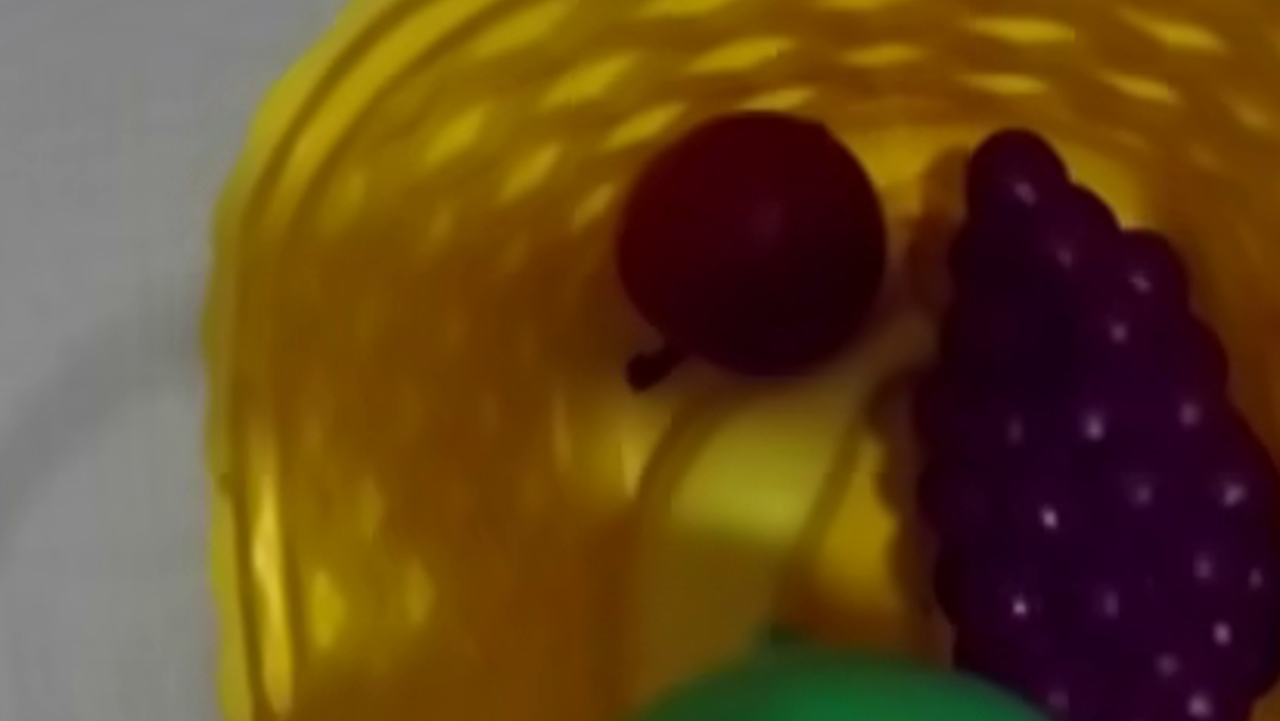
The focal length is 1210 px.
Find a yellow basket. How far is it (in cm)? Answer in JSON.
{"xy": [380, 498], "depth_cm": 19.6}
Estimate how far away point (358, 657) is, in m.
0.186
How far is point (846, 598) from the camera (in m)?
0.237
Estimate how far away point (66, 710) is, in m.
0.300
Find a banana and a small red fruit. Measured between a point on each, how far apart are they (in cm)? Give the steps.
Banana: at (740, 511), depth ≈ 23.9 cm
Small red fruit: at (750, 240), depth ≈ 21.8 cm
Gap across the image ≈ 5.0 cm
Depth gap = 23.9 − 21.8 = 2.1 cm
Distance = √(gap across the image² + depth gap²) = √(5.0² + 2.1²) = 5.4 cm
